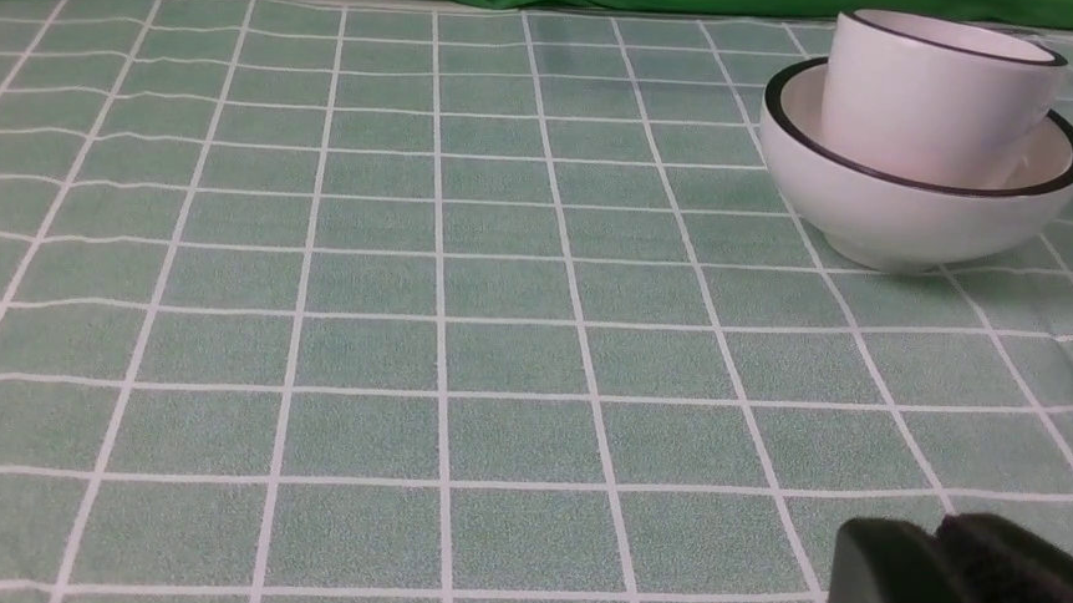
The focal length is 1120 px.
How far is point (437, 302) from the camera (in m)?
0.387
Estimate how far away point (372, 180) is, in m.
0.452
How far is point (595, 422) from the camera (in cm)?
34.1
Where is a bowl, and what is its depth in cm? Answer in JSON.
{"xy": [900, 223], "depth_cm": 37.9}
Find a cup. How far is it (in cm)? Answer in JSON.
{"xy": [939, 86], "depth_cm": 36.8}
